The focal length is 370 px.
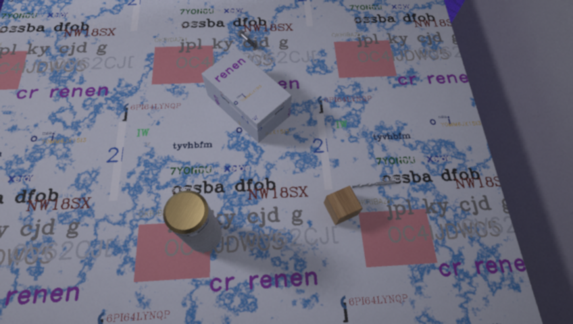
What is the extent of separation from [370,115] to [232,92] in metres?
0.243

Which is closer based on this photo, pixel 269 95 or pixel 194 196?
pixel 194 196

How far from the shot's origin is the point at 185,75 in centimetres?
67.0

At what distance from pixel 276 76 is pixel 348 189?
256mm

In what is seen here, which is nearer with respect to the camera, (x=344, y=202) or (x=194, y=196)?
(x=194, y=196)

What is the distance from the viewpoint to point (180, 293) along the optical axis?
0.526 meters

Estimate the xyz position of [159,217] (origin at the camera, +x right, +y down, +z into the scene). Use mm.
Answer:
(-193, 84, 568)

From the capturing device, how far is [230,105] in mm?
596

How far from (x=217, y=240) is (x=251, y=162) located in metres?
0.141

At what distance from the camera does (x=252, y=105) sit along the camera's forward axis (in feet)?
1.885

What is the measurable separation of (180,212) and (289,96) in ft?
0.838

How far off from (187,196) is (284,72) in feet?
1.092

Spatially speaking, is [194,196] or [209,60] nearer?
[194,196]

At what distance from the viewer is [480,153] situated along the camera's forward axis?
0.628 meters

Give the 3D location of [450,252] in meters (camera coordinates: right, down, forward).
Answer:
(0.247, 0.136, 0.561)

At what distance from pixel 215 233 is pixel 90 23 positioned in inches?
19.61

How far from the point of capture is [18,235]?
550mm

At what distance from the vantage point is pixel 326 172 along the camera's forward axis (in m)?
0.605

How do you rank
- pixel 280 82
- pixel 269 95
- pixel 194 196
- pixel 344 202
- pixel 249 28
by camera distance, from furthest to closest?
pixel 249 28, pixel 280 82, pixel 269 95, pixel 344 202, pixel 194 196

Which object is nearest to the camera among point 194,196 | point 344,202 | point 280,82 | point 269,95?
point 194,196

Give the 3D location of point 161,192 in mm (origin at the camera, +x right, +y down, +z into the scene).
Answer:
(-195, 48, 583)

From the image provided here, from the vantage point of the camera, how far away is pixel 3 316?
50.7 centimetres

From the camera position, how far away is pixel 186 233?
429mm
